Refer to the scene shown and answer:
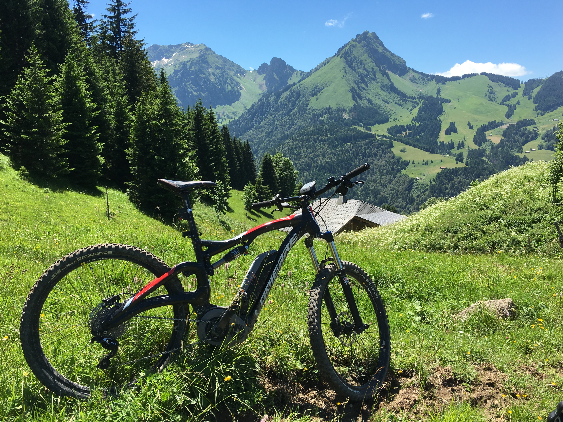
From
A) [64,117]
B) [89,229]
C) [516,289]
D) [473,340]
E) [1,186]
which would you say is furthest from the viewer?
[64,117]

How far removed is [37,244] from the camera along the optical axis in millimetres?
5546

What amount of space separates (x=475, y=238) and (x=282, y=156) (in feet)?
214

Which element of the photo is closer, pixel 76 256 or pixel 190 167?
pixel 76 256

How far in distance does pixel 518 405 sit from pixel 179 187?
12.0 feet

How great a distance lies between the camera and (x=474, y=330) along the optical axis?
14.4 ft

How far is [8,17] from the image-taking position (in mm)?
27903

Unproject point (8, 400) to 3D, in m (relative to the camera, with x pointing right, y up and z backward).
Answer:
(-1.89, -1.32, -2.05)

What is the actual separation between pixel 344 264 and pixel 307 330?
2.43 ft

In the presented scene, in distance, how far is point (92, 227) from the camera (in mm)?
9085

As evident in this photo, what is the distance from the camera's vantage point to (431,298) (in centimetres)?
620

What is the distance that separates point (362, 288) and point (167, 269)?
6.46 ft

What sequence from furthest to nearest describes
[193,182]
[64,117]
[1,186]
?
[64,117], [1,186], [193,182]

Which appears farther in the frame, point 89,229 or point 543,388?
point 89,229

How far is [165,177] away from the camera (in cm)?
2364

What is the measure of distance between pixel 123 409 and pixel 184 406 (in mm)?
395

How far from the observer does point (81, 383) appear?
235cm

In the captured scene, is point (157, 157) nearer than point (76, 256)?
No

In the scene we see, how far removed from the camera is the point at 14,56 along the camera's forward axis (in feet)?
92.8

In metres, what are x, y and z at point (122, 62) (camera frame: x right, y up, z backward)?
(-20.62, 19.31, -38.58)

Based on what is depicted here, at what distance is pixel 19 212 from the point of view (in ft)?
47.5

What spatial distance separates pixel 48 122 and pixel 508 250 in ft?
91.1

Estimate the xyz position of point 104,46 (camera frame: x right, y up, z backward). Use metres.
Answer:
(-26.19, 24.29, -43.83)
